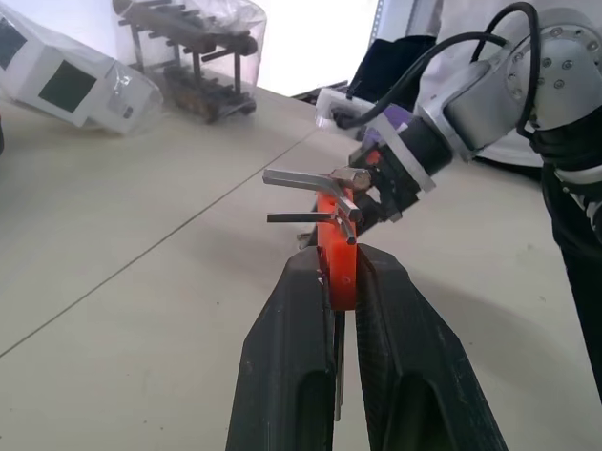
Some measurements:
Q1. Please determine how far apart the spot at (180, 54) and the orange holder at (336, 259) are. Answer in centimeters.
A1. 52.2 centimeters

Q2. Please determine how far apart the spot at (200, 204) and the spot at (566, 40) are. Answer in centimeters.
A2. 32.5 centimeters

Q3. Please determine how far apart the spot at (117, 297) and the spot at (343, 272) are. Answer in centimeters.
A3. 24.4 centimeters

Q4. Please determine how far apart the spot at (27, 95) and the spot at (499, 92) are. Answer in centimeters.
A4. 42.1 centimeters

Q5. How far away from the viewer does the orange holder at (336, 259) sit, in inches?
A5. 3.3 inches

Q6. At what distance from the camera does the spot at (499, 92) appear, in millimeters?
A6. 250 millimeters

